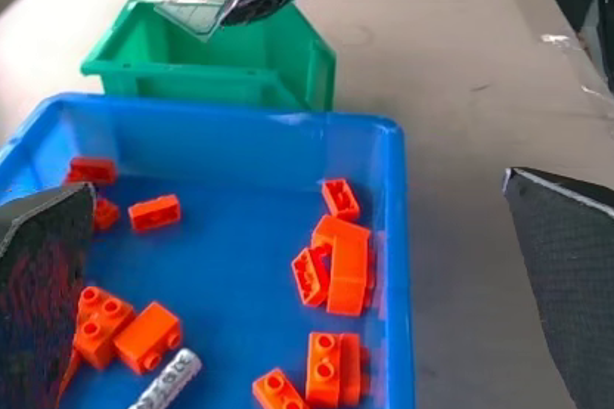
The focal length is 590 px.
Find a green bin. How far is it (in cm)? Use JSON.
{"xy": [236, 76], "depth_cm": 35.1}
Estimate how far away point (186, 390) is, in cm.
27.5
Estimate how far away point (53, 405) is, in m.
0.080
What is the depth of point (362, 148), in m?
0.349
